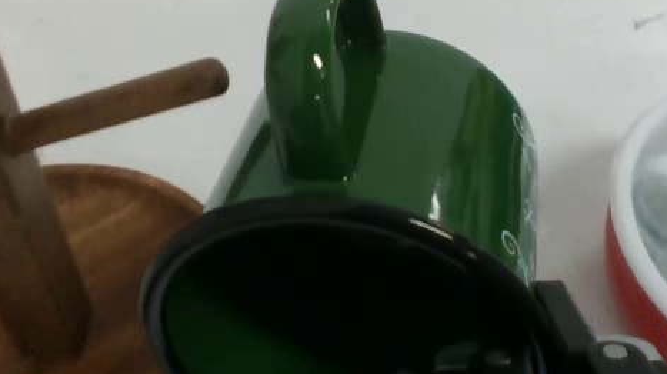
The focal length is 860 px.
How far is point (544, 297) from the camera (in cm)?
18.1
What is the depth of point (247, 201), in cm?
15.3
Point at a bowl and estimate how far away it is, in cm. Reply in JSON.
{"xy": [639, 194], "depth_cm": 35.2}
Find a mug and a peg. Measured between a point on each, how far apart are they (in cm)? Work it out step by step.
Mug: at (400, 133), depth ≈ 17.4 cm
Peg: at (114, 104), depth ≈ 23.2 cm
Gap in the image plane ≈ 7.7 cm
Depth gap = 23.2 - 17.4 = 5.8 cm
Distance = sqrt(gap in the image plane^2 + depth gap^2) = sqrt(7.7^2 + 5.8^2) = 9.6 cm
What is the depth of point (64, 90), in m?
0.409
